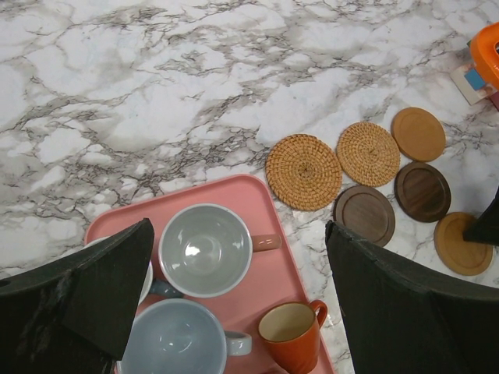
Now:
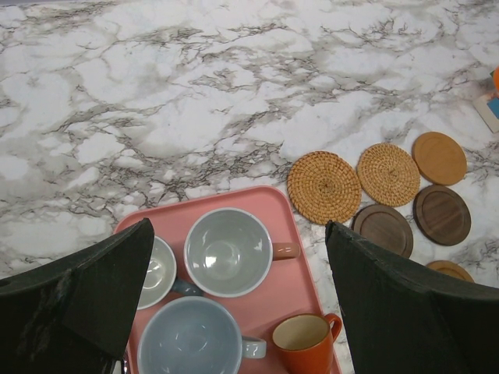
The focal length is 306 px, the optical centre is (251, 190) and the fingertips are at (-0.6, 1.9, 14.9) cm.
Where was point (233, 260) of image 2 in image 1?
[214, 254]
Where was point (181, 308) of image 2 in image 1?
[161, 311]
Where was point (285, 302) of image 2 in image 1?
[270, 292]
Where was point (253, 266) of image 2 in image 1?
[234, 262]
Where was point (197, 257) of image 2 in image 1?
[176, 256]
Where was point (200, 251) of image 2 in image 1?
[178, 249]
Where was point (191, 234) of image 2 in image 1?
[166, 233]
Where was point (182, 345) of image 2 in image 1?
[167, 346]
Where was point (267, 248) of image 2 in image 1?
[247, 244]
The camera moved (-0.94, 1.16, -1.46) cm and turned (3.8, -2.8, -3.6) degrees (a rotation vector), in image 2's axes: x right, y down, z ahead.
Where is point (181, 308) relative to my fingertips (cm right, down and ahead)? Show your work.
Same point in image 1: (161, 311)
Lens distortion: small
With the camera's turn undone = (161, 311) rotated by (-3.8, 2.8, 3.6) degrees = (167, 328)
Disparity in y = 328 - 308 = 20 px
Pixels from centre = 328 - 190 = 138 px
Depth = (focal length * move down - pixels from centre * move ahead) / disparity = (306 * 1.16 - 138 * (-1.46)) / 20 = (354.96 - (-201.48)) / 20 = 556.44 / 20 = 27.8 cm
Right of the camera = (x - centre x) * depth / focal length = (181 - 251) * 27.8 / 306 = -6.4 cm
Down from the camera = (y - centre y) * depth / focal length = (308 - 190) * 27.8 / 306 = 10.7 cm
From the fingertips = (right, down, depth) - fingertips = (-6.4, 10.7, 27.8) - (-0.6, 1.9, 14.9) = (-5.8, 8.8, 12.9) cm
Between the fingers? no
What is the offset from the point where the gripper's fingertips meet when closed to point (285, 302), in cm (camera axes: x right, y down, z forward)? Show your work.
Same point in image 1: (270, 292)
Lens distortion: small
With the camera's turn undone = (270, 292) rotated by (-3.8, 2.8, 3.6) degrees = (278, 317)
Disparity in y = 317 - 302 = 15 px
Pixels from centre = 317 - 190 = 127 px
Depth = (focal length * move down - pixels from centre * move ahead) / disparity = (306 * 1.16 - 127 * (-1.46)) / 15 = (354.96 - (-185.42)) / 15 = 540.38 / 15 = 36.0 cm
Right of the camera = (x - centre x) * depth / focal length = (285 - 251) * 36.0 / 306 = 4.0 cm
Down from the camera = (y - centre y) * depth / focal length = (302 - 190) * 36.0 / 306 = 13.2 cm
From the fingertips = (right, down, depth) - fingertips = (4.0, 13.2, 36.0) - (-0.6, 1.9, 14.9) = (4.6, 11.3, 21.1) cm
Between the fingers? no
